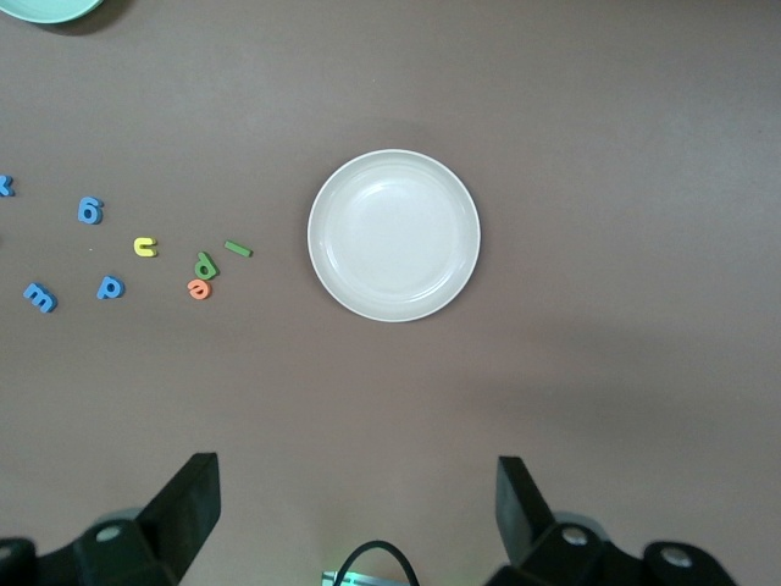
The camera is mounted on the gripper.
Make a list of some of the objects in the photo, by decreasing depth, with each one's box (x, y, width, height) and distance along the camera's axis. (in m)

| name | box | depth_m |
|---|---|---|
| blue letter | [23, 282, 34, 31] | 0.612 |
| blue letter | [96, 276, 28, 23] | 0.607 |
| orange letter | [188, 280, 23, 20] | 0.594 |
| blue letter | [78, 197, 26, 28] | 0.587 |
| blue letter | [0, 175, 15, 22] | 0.584 |
| white plate | [308, 150, 173, 172] | 0.564 |

